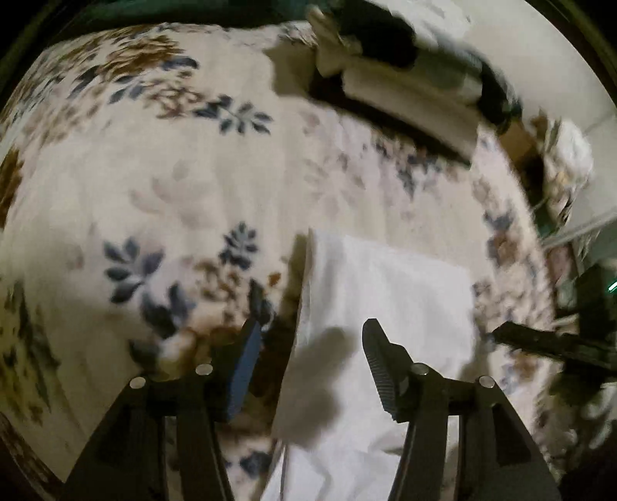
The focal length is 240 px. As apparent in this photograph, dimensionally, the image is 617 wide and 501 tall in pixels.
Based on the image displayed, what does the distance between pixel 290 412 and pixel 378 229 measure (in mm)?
178

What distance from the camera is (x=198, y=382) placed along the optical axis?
67mm

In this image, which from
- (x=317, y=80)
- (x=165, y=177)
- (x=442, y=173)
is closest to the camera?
(x=165, y=177)

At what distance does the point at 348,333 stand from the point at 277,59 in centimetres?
38.5

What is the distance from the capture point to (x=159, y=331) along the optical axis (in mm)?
127

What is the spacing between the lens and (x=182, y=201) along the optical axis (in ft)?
0.518

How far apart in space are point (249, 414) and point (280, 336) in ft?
0.201

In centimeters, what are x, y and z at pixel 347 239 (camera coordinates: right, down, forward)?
(2.8, -1.7, 18.9)

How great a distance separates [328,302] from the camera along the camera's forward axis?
0.167 metres

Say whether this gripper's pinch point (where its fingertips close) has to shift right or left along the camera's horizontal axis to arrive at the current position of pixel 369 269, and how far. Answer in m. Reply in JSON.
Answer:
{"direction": "right", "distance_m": 0.046}

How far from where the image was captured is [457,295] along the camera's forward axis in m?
0.226

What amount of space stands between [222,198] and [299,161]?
0.278 ft

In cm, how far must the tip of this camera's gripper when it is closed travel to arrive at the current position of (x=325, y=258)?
6.1

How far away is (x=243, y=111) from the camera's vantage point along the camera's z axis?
205mm

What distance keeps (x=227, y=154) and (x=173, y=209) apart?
0.231ft

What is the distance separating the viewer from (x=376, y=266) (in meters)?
0.191

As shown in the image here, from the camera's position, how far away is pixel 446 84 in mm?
183

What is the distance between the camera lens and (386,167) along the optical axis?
0.856ft

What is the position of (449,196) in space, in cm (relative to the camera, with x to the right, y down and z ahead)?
(20.6, -9.7, 30.2)

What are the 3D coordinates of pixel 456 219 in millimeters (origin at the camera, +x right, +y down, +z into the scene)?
(207, -60, 290)

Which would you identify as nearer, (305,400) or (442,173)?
(305,400)

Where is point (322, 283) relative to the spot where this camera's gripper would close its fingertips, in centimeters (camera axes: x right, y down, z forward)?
(0.8, -1.8, 4.0)

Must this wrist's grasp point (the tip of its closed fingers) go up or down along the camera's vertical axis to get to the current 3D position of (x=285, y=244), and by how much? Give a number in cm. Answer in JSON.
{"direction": "up", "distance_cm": 4.8}

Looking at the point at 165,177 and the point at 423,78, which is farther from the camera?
the point at 423,78

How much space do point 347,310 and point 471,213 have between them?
0.978ft

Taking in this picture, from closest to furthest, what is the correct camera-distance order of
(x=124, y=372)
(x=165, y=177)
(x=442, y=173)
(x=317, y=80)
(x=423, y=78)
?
(x=124, y=372) → (x=165, y=177) → (x=423, y=78) → (x=317, y=80) → (x=442, y=173)

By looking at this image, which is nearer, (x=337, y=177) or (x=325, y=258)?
(x=325, y=258)
